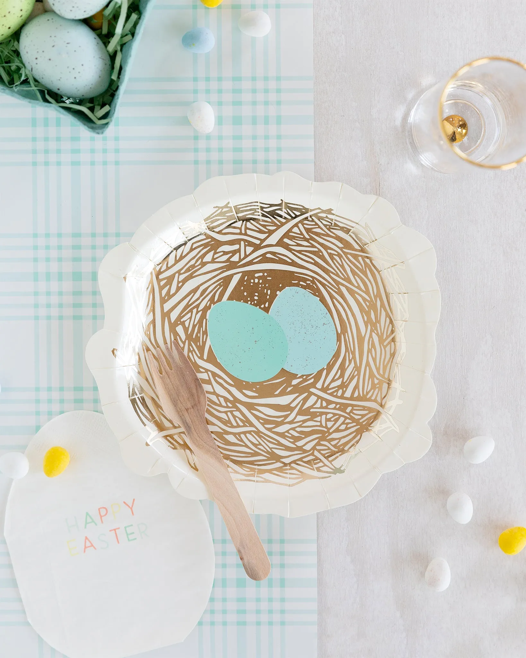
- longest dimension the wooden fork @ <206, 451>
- 6.3 inches
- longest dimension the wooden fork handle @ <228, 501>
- 4.3 inches
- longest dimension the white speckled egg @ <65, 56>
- 2.3 inches
